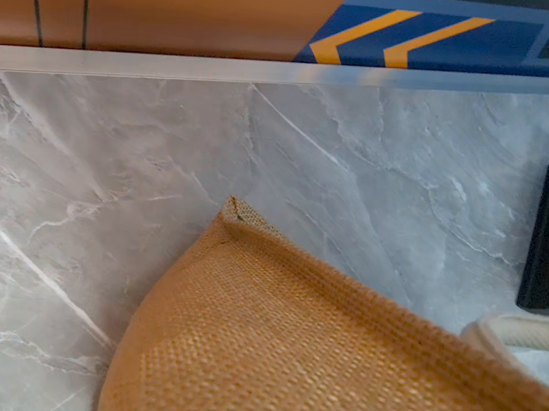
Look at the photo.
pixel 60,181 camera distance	25.6 centimeters
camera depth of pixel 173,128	30.8 centimeters
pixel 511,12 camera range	41.9 centimeters
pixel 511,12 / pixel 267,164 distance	24.9 centimeters
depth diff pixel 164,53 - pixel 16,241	10.5 centimeters
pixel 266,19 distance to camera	33.9 centimeters
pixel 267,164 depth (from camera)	34.2 centimeters
